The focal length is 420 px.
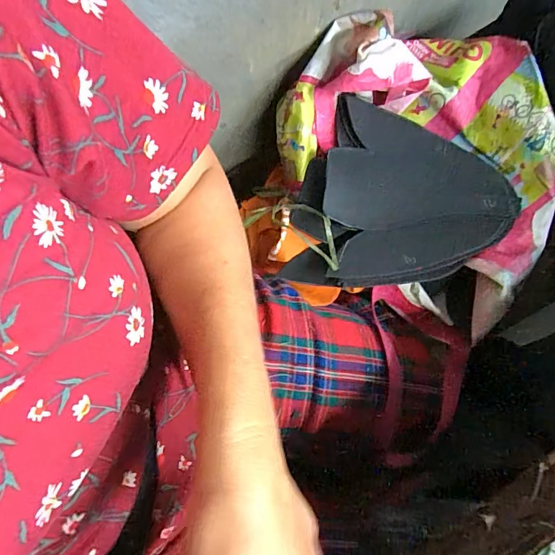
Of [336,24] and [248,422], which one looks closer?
[248,422]

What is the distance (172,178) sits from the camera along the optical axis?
260 mm

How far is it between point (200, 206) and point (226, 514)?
19.2cm

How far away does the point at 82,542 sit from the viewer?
0.832 feet

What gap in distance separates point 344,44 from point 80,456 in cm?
49.3

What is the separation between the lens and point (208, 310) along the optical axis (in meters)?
0.260

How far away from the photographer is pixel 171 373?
1.071 feet

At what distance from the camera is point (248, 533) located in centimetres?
19.9

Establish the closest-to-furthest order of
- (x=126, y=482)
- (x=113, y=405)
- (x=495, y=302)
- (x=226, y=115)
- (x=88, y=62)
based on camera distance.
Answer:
(x=88, y=62) < (x=113, y=405) < (x=126, y=482) < (x=495, y=302) < (x=226, y=115)

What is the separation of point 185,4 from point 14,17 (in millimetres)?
266

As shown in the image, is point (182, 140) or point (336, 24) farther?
point (336, 24)

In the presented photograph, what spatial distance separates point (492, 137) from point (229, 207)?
370mm

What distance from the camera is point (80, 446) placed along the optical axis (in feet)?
0.729

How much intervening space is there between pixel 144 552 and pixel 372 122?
0.492m

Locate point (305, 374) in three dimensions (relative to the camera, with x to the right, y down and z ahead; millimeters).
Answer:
(29, 100, 437)

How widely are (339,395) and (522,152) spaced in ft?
1.165

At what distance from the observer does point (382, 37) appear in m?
0.461

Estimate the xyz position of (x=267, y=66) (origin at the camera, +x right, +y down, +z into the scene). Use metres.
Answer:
(-0.011, -0.249, 0.501)

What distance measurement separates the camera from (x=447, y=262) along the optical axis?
1.611ft

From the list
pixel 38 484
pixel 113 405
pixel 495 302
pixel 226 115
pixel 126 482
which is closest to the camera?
pixel 38 484

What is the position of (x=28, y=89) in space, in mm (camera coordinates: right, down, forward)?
(-92, -69, 157)

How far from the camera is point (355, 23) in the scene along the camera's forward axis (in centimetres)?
48.9

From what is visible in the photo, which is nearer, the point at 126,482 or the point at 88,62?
the point at 88,62
